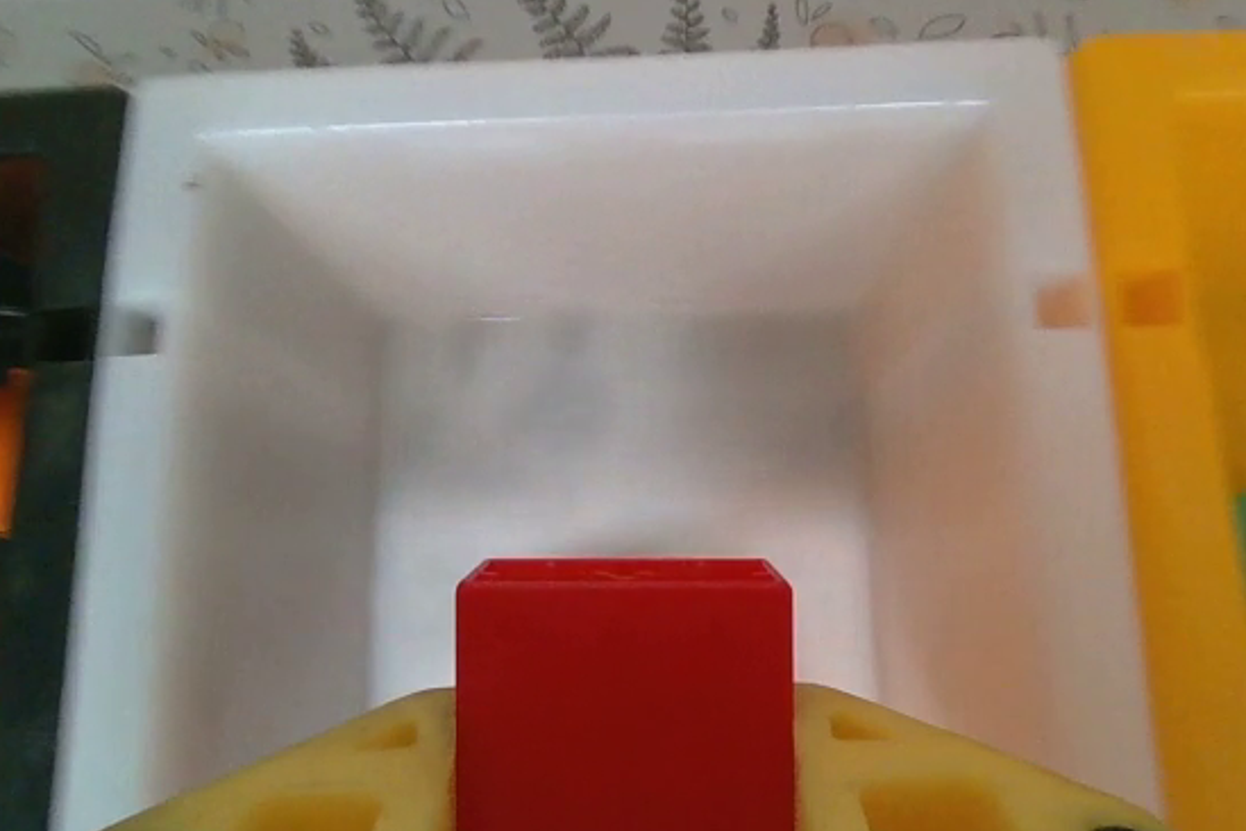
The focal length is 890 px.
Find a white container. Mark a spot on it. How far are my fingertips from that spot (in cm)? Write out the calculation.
Where the fingertips would meet: pixel (619, 734), depth ~ 9.3 cm
White container: pixel (663, 305), depth ~ 17.0 cm
Ahead = object depth - fingertip depth = 17.0 - 9.3 = 7.7 cm
Right of the fingertips ~ 0.9 cm
Down from the fingertips ~ -5.3 cm
Total distance = sqrt(ahead**2 + right**2 + down**2) = sqrt(7.7**2 + 0.9**2 + (-5.3)**2) = 9.4 cm
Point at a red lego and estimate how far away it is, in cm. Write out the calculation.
Location: (625, 686)
Edge pixels: (457, 750), (793, 750)
Apparent size = 793 - 457 = 336 px
Real size ~ 2.9 cm
Distance = focal length * real size / apparent size = 890 * 2.9 / 336 = 7.7 cm
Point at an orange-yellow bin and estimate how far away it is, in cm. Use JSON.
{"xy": [1204, 126], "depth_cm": 11.0}
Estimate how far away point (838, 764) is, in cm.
7.3
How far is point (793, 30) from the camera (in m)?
0.20
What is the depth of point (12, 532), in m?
0.10
